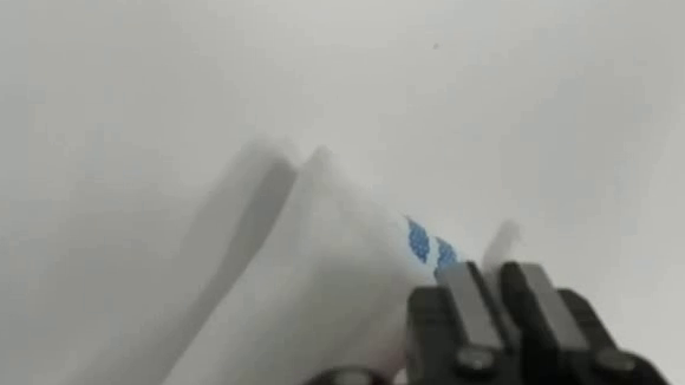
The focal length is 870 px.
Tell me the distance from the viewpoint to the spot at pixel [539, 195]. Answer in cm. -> 28.7 cm
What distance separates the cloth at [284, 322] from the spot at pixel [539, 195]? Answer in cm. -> 11.2 cm
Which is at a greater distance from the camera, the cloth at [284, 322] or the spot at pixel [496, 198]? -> the spot at pixel [496, 198]
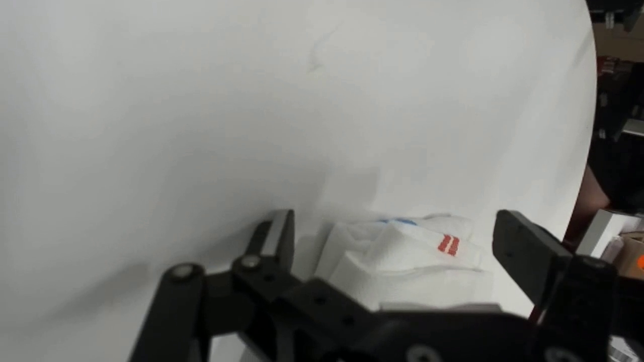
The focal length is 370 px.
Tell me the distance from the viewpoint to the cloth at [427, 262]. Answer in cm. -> 18.5 cm
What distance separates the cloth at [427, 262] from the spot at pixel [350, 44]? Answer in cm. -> 11.1 cm
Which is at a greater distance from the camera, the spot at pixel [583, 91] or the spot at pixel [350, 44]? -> the spot at pixel [583, 91]
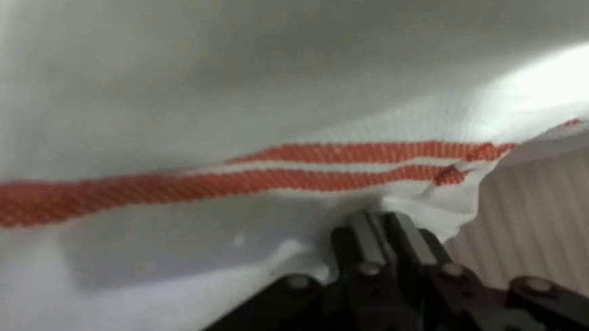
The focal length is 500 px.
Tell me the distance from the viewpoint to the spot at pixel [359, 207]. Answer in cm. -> 19.1 cm
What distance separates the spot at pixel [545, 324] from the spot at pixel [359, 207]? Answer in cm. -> 8.6 cm
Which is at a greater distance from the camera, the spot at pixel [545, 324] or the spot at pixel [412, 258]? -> the spot at pixel [412, 258]
